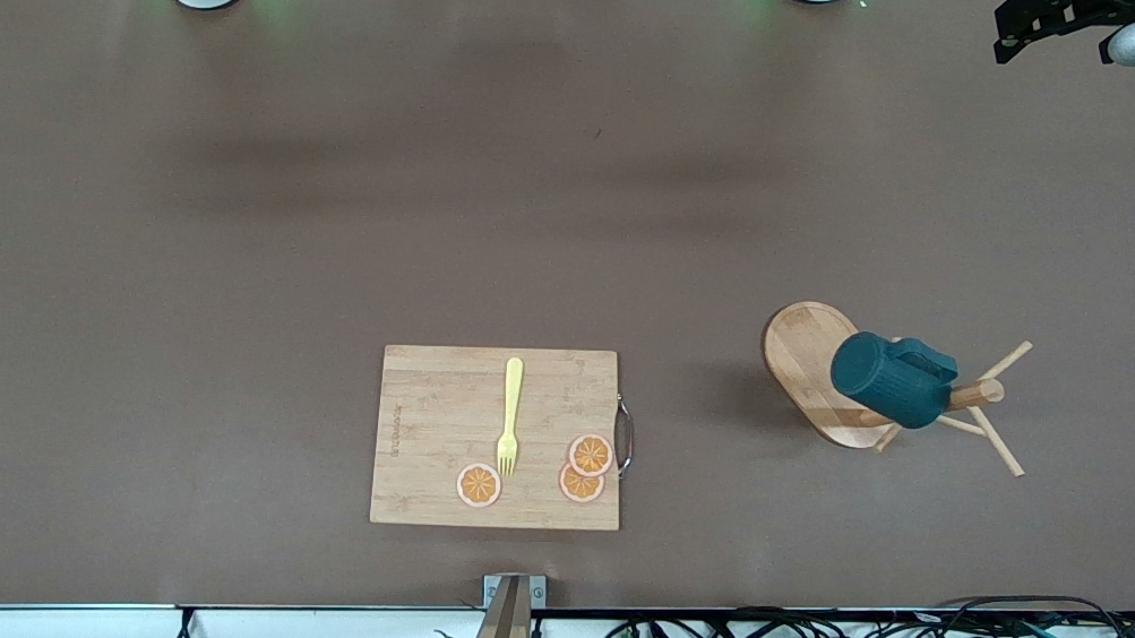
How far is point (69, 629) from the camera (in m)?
0.960
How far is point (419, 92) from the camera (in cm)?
122.9
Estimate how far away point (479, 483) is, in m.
0.990
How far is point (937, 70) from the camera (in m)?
1.227
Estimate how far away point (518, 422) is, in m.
1.018
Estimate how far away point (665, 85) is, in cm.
122.7
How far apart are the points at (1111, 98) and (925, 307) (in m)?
0.504
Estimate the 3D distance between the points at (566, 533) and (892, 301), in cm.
57.6
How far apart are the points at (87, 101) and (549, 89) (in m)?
0.761
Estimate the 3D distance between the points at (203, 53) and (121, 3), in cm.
18.1
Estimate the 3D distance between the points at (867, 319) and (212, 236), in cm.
98.4
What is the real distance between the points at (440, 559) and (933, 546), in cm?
64.4
